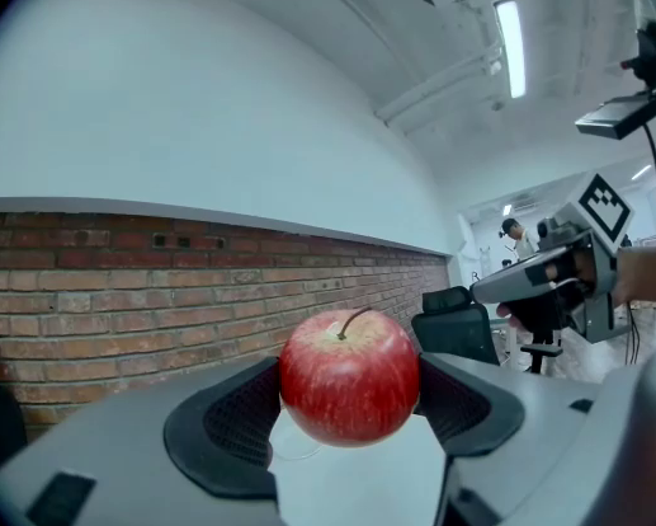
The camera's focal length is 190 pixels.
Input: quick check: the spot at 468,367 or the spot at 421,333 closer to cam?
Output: the spot at 468,367
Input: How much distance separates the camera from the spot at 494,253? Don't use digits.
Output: ten feet
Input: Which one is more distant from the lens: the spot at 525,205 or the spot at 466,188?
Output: the spot at 525,205
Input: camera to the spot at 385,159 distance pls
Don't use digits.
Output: five feet
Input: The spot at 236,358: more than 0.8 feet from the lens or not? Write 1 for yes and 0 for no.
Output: 1
